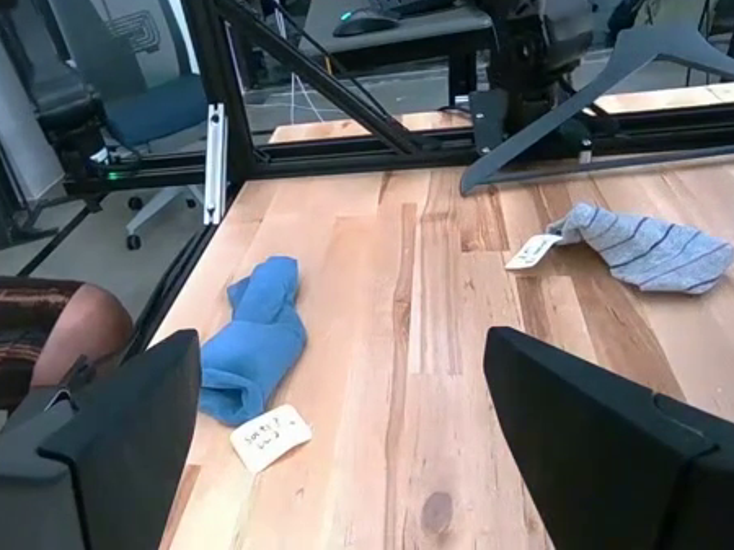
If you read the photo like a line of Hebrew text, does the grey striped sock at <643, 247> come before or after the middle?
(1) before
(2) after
(1) before
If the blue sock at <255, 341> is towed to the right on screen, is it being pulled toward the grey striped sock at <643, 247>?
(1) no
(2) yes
(2) yes
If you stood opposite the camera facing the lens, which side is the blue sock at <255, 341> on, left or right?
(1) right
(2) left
(1) right
